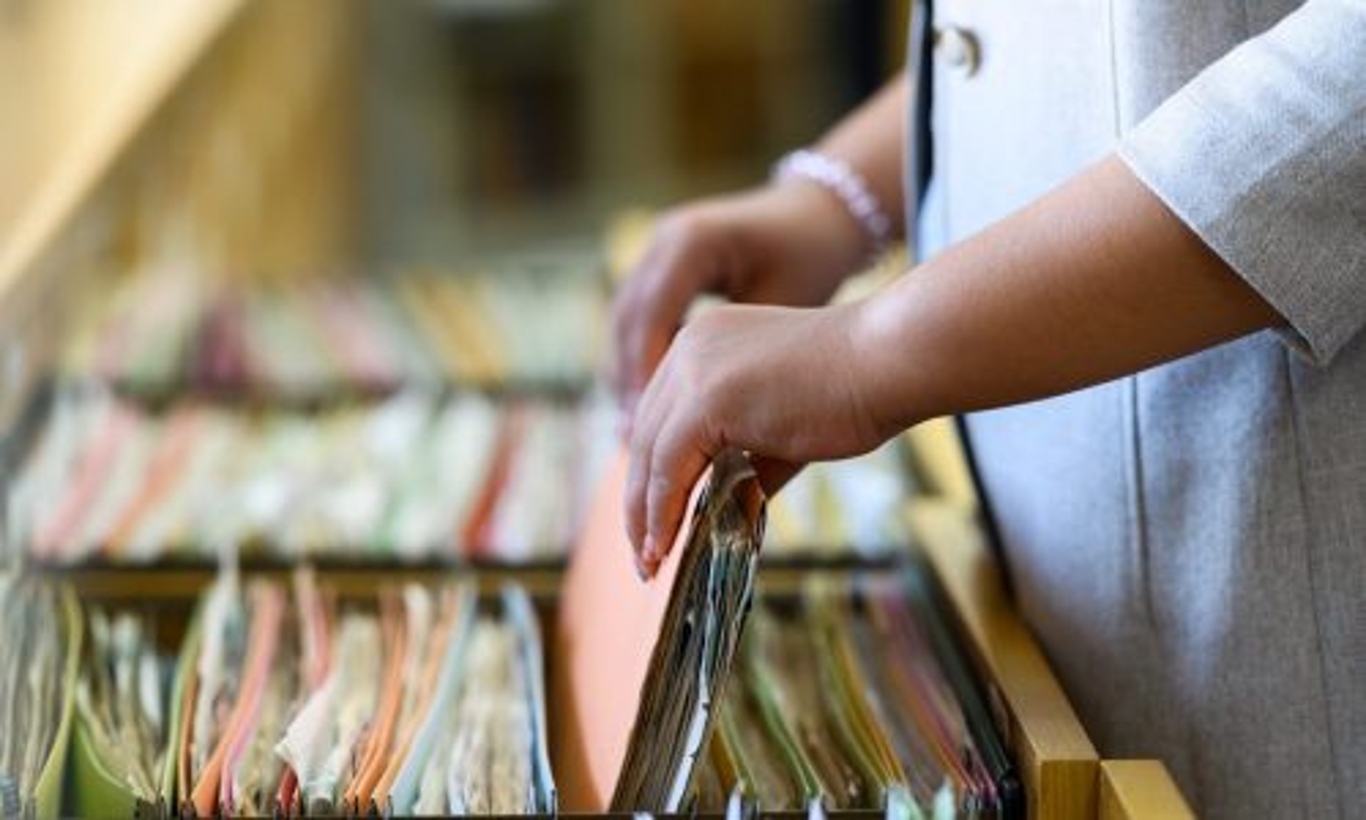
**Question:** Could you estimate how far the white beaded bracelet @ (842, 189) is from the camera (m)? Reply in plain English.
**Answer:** From where the picture was taken, the white beaded bracelet @ (842, 189) is about 1.489 metres away.

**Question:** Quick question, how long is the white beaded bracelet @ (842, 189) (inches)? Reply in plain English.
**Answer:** Measured end to end, the white beaded bracelet @ (842, 189) is approximately 2.4 inches.

